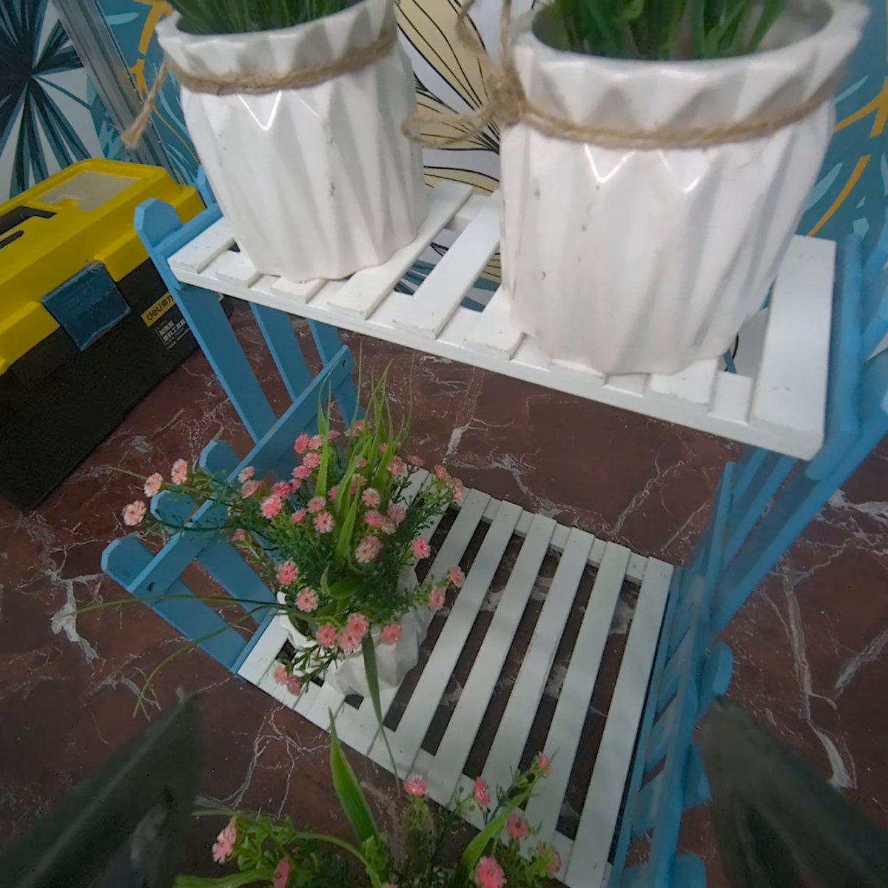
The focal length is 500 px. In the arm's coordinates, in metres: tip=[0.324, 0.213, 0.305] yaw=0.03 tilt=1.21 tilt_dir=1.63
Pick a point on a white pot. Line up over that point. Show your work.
White pot: pixel (645, 238)
Spot straight below the gripper: (486, 870)
Gap right in the picture ~ 0.052 m
Gap up in the picture ~ 0.095 m
Picture right, in the arm's axes = (cos(yaw), sin(yaw)) = (cos(0.03), sin(0.03)) = (1.000, 0.030)
Picture up, in the arm's axes = (-sin(yaw), cos(yaw)) = (-0.030, 1.000)
Move = gap right * picture right + gap up * picture up = 0.052 * (1.000, 0.030) + 0.095 * (-0.030, 1.000) = (0.049, 0.097) m
Goal = tip + move = (0.324, 0.213) + (0.049, 0.097) = (0.373, 0.310) m
Distance to move = sqrt(0.049**2 + 0.097**2) = 0.109 m
Lined up before moving (within 0.02 m)? 0.109 >= 0.02, so no
